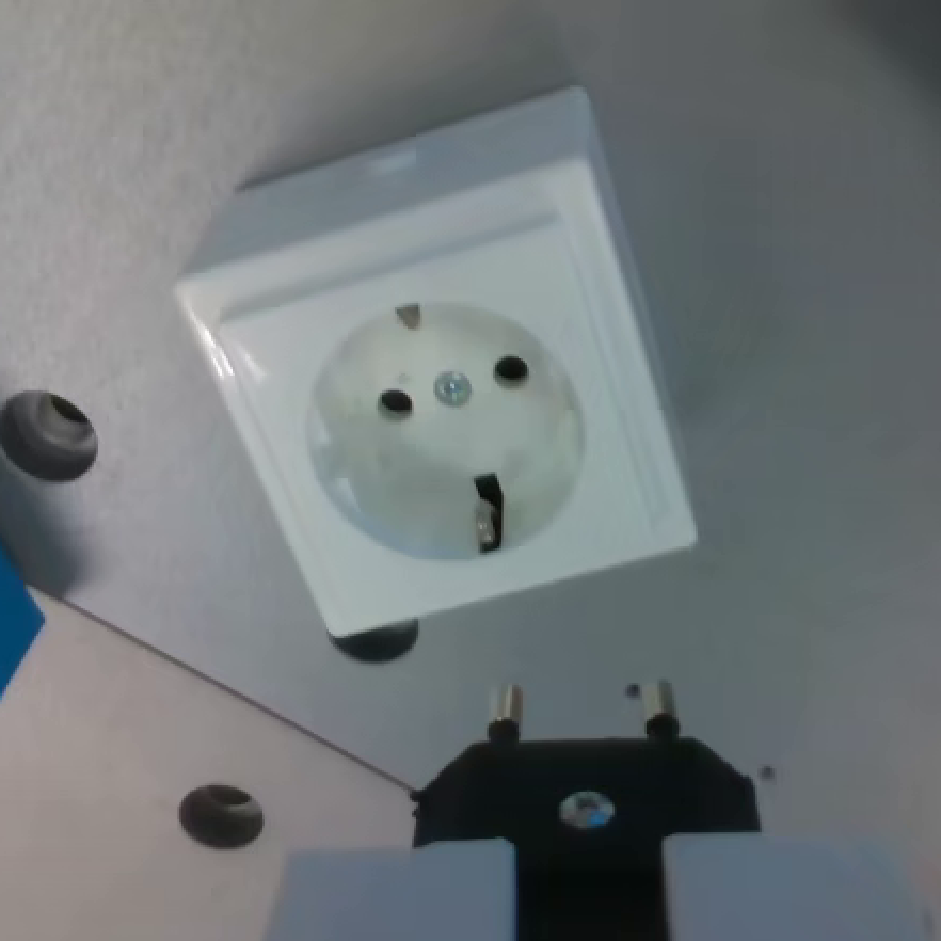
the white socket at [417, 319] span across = 5.9 centimetres.
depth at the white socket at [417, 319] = 17.9 centimetres.
